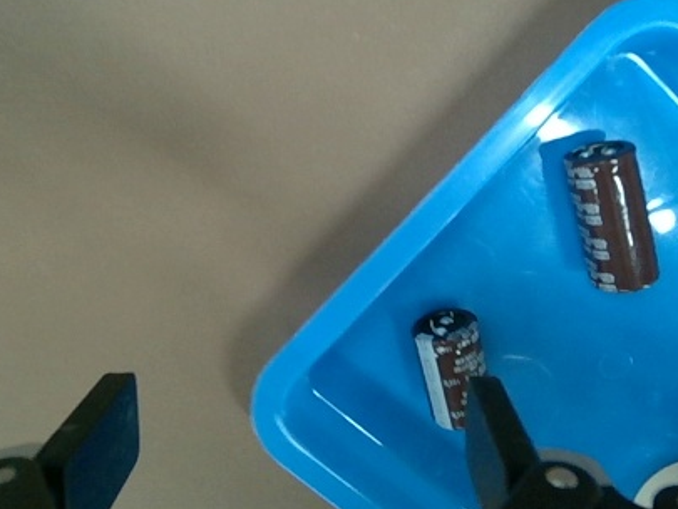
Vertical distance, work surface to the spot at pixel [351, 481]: 2.9 cm
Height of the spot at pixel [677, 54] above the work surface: 1.7 cm
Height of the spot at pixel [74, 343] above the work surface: 0.0 cm
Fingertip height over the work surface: 13.8 cm
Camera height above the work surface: 28.6 cm
